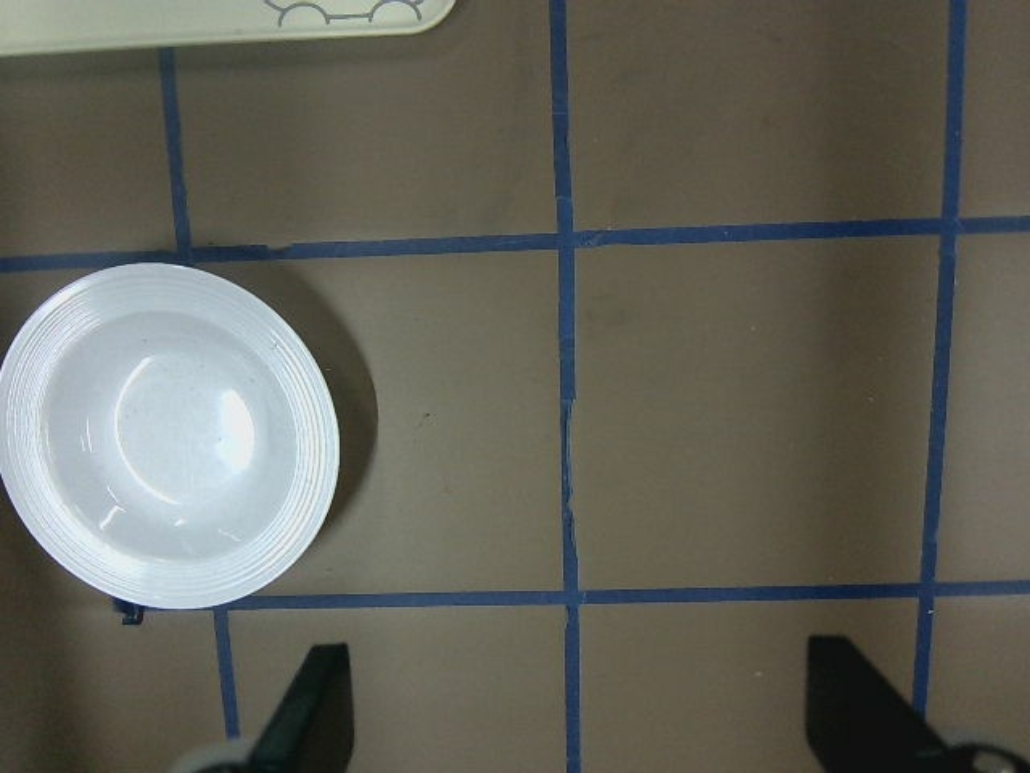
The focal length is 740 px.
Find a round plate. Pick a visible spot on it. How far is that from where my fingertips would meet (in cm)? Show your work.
Where the fingertips would meet: pixel (575, 661), depth ~ 16.0 cm
Round plate: pixel (168, 435), depth ~ 49.2 cm
Ahead = object depth - fingertip depth = 49.2 - 16.0 = 33.2 cm
Right of the fingertips ~ -24.7 cm
Down from the fingertips ~ -2.4 cm
Straight-line distance = sqrt(ahead**2 + right**2 + down**2) = sqrt(33.2**2 + (-24.7)**2 + (-2.4)**2) = 41.4 cm
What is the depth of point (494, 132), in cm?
46.2
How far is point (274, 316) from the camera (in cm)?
45.0
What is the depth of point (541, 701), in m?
0.52
